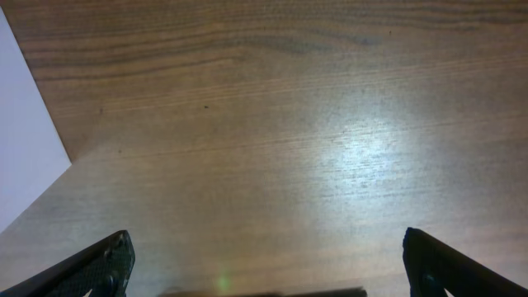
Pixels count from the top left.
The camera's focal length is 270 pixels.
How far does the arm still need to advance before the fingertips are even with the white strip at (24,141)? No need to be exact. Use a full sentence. The remaining forward travel before the fingers are even with the white strip at (24,141) is 10 centimetres.
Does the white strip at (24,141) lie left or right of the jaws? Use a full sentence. Horizontally, the white strip at (24,141) is offset from the gripper to the left.
